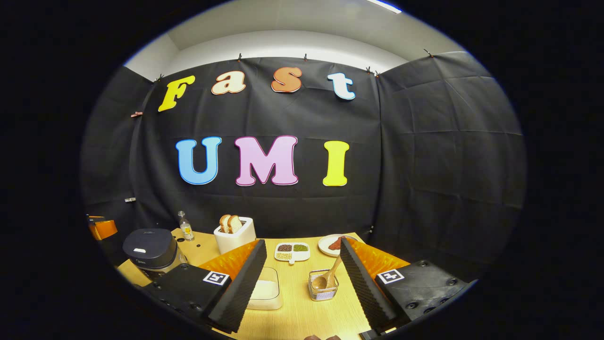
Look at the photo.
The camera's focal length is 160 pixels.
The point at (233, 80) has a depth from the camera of 778 mm.
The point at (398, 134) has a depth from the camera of 848 mm.
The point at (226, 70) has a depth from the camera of 758 mm.
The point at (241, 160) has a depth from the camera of 818 mm.
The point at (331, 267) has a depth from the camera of 491 mm.
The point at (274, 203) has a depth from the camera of 863 mm.
